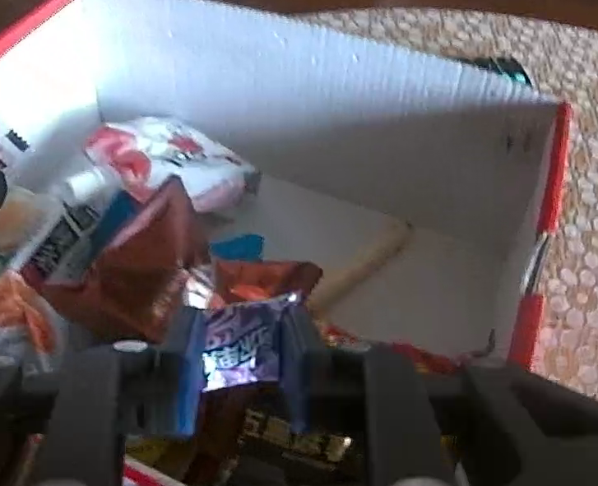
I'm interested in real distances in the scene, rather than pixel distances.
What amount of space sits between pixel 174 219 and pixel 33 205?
99mm

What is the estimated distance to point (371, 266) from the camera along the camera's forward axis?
0.326 meters

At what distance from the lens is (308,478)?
0.580ft

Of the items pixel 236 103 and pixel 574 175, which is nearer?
pixel 236 103

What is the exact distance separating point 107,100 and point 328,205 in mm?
162

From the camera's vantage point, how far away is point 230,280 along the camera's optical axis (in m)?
0.230

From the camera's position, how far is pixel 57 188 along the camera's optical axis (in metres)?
0.280

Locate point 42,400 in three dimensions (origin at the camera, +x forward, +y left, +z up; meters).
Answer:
(0.082, 0.037, -0.024)

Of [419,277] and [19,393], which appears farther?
[419,277]

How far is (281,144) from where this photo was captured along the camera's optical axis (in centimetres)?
34.6

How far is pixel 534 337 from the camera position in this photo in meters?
0.178

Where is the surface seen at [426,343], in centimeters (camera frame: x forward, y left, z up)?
(30.0, -6.4, -5.1)

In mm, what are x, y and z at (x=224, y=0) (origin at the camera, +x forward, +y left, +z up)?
(1465, 186, 616)

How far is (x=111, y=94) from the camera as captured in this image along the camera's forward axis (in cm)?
37.5

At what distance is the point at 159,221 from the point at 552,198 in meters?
0.153

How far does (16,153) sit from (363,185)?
200mm

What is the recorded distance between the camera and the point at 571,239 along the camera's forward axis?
34.7cm

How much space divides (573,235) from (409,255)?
108 mm

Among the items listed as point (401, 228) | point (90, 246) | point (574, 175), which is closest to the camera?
point (90, 246)

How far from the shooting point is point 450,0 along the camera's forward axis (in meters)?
1.486

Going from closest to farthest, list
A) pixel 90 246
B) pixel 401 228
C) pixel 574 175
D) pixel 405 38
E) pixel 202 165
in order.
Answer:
pixel 90 246 < pixel 202 165 < pixel 401 228 < pixel 574 175 < pixel 405 38

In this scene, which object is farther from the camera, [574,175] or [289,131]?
[574,175]

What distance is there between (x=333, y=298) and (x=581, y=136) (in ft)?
0.761
